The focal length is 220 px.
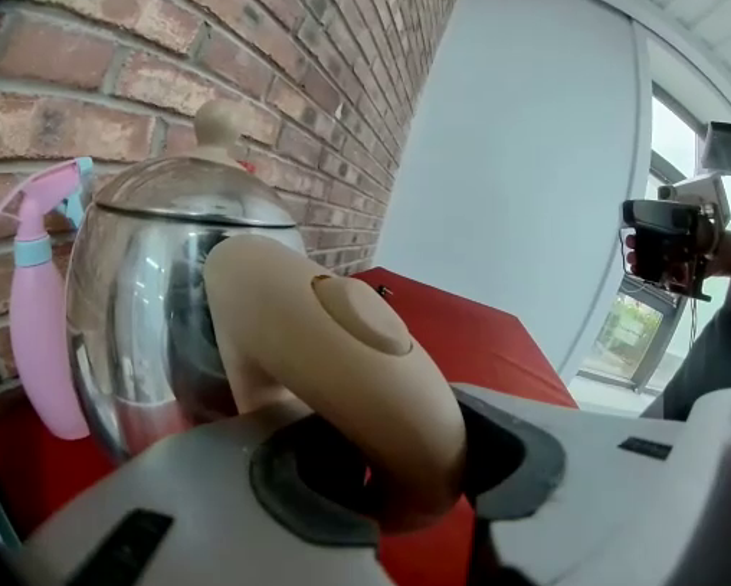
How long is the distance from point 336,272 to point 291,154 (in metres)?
0.39

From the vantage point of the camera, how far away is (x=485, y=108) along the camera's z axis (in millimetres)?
634

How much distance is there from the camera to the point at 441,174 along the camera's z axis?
2.547ft

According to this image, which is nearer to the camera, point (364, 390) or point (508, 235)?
point (364, 390)

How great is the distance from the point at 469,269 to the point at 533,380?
0.58 m

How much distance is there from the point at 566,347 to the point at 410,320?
888mm

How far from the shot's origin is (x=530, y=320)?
0.78 m

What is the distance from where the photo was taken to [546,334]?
2.521 feet

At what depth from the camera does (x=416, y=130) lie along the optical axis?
0.76m

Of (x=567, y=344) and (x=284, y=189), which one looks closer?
(x=284, y=189)

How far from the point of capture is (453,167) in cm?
75.1

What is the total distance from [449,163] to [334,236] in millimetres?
588

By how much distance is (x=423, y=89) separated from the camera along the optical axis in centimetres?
69.5

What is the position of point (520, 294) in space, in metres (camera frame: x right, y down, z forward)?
(0.646, 0.013, 0.773)

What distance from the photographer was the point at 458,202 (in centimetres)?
78.0

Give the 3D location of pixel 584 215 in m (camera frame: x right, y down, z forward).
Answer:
(0.896, -0.318, 0.593)

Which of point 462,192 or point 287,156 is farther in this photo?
point 462,192
